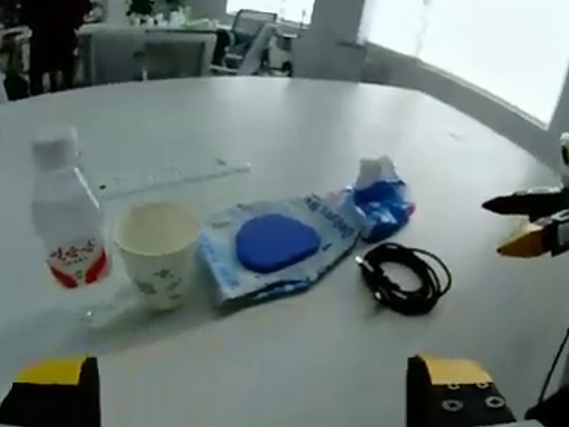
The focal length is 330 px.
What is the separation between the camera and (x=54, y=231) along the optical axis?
7.24 inches

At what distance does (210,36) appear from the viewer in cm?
106.7

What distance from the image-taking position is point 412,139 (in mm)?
762

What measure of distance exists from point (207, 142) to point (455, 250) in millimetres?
460

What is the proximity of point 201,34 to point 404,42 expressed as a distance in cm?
206.0

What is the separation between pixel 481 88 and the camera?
191.9 cm

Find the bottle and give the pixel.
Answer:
(68,228)

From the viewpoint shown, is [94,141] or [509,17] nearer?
[94,141]

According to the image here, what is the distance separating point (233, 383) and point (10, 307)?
24.7 centimetres

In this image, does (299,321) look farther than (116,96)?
No

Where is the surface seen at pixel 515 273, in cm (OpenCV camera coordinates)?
(36.0, 9.4, 40.9)

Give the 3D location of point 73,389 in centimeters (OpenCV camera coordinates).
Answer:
(-6.1, 5.2, 7.1)

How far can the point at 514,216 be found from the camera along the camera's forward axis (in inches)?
21.60

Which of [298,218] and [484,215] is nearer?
[298,218]

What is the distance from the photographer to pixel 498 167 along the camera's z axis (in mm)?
753

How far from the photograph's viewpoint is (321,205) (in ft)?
1.460

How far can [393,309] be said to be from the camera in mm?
334

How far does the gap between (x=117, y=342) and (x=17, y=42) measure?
11.384 ft
